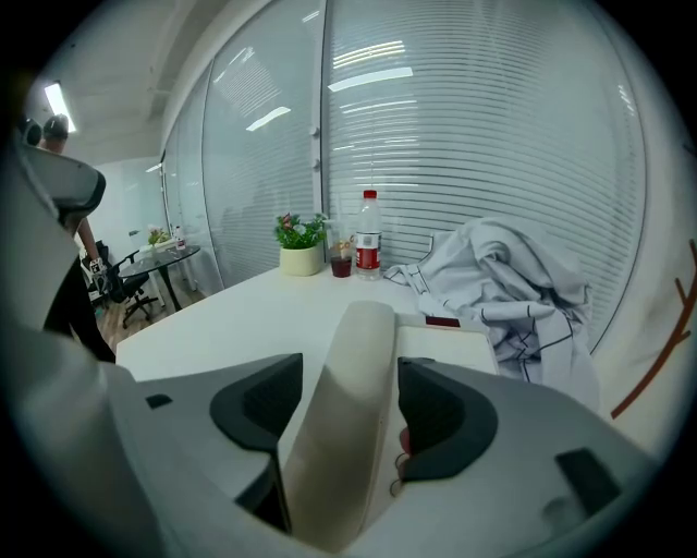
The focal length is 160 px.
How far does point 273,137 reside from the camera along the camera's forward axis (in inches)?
19.76

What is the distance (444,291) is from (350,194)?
14.83 inches

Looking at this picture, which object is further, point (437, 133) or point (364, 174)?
point (364, 174)

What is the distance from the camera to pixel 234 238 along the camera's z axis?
869mm

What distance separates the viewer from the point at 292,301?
1.122ft

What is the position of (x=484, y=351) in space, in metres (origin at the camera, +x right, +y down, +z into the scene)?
(0.133, 0.074, 0.125)

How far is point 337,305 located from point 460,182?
41.3 cm

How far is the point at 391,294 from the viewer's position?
1.204 ft

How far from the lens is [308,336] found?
249mm

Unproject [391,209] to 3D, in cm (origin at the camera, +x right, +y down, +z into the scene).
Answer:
(12.0, -18.3, 43.1)

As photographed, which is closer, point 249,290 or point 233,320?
point 233,320

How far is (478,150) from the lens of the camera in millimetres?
271

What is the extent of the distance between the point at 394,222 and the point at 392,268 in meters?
0.136

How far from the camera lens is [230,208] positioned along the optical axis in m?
0.795

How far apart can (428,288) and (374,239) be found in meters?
0.169

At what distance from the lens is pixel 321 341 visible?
0.782ft

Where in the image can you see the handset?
(347,371)

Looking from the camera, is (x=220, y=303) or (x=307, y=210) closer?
(x=220, y=303)
